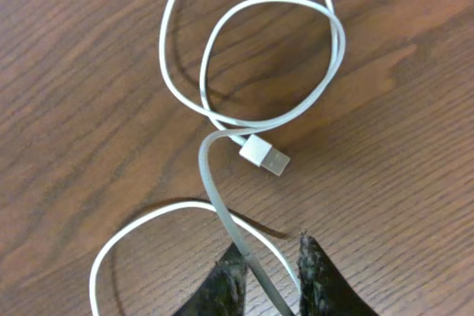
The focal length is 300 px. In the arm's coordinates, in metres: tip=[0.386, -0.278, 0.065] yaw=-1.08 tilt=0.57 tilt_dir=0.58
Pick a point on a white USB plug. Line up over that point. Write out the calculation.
White USB plug: pixel (258, 152)
Spot straight below the gripper: (274, 245)
Error right in the picture ≈ -0.009 m
Error up in the picture ≈ 0.051 m
Picture right, in the arm's axes = (cos(yaw), sin(yaw)) = (cos(-1.08), sin(-1.08)) = (0.471, -0.882)
Picture up, in the arm's axes = (-sin(yaw), cos(yaw)) = (0.882, 0.471)
Move = error right × picture right + error up × picture up = -0.009 × (0.471, -0.882) + 0.051 × (0.882, 0.471) = (0.041, 0.032) m
New position = tip + move = (0.386, -0.278) + (0.041, 0.032) = (0.427, -0.246) m
Distance to move = √(0.041² + 0.032²) = 0.052 m
Lined up already (within 0.02 m)? 0.052 ≥ 0.02, so no
